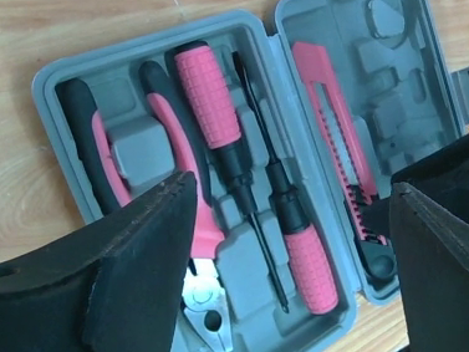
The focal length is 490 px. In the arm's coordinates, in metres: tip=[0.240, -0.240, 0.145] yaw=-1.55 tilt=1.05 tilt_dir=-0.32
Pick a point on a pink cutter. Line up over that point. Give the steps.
Pink cutter: at (337, 146)
Going straight down, the gripper lands at: (169, 180)
Gap right in the image ≈ 0.096 m
Gap up in the image ≈ 0.023 m
Image right, in the arm's axes = (cos(yaw), sin(yaw)) = (cos(-1.55), sin(-1.55)) = (0.021, -1.000)
Image up, in the arm's axes = (-sin(yaw), cos(yaw)) = (1.000, 0.021)
Move = gap right * image right + gap up * image up = 0.096 * (0.021, -1.000) + 0.023 * (1.000, 0.021) = (0.025, -0.096) m
Goal = tip + move = (0.240, -0.240) + (0.025, -0.096) = (0.265, -0.336) m
Distance to move = sqrt(0.025^2 + (-0.096)^2) = 0.099 m
Lined up already (within 0.02 m)? 0.099 >= 0.02, so no
